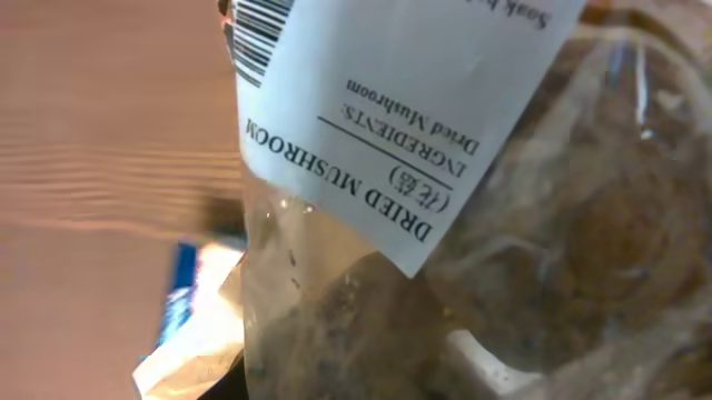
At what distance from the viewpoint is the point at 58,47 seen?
0.35 meters

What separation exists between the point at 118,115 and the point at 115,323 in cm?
20.8

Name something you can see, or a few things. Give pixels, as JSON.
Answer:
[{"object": "clear bag labelled dried mushroom", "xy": [467, 221]}]

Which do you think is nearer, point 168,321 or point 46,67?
point 168,321

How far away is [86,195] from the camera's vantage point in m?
0.36

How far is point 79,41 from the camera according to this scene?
0.35m

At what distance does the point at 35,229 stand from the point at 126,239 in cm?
10.7

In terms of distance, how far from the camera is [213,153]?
0.33 meters

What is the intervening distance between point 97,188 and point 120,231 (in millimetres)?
49

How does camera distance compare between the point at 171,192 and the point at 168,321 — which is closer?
the point at 168,321

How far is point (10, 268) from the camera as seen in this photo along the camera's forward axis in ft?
1.23

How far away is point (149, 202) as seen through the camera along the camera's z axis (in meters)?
0.34

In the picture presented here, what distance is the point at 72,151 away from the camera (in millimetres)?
355

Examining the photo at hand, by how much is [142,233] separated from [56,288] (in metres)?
0.12

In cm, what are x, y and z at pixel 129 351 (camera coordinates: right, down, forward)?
(-23.1, 15.2, 36.0)

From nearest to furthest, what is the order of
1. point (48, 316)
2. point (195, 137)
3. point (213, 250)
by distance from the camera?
point (213, 250)
point (195, 137)
point (48, 316)

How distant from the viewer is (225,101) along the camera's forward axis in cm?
32.7

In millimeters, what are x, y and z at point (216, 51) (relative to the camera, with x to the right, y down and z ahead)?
(-130, -135, 326)
